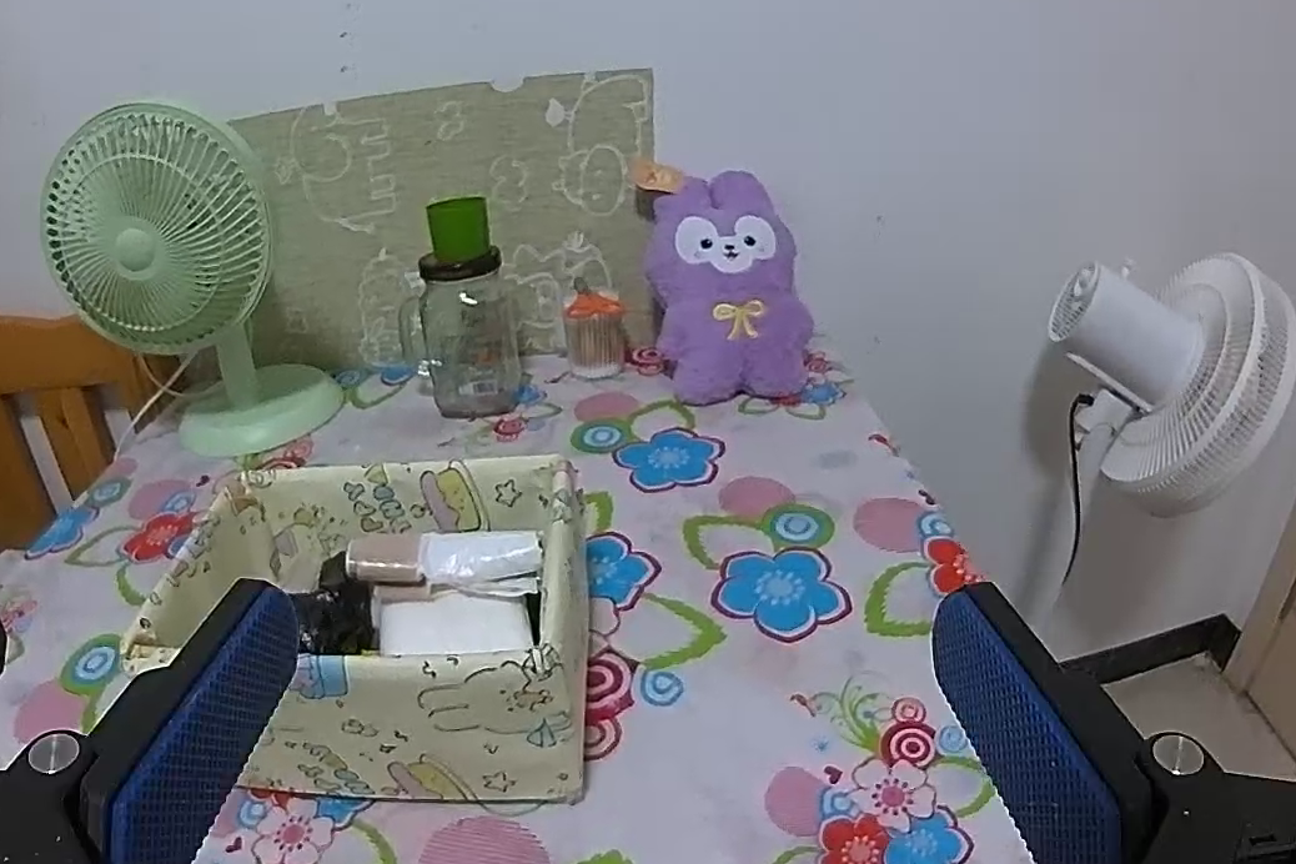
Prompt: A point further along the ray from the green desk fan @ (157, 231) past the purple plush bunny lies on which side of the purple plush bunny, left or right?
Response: right

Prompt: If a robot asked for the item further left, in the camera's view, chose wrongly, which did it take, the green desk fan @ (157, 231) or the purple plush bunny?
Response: the purple plush bunny

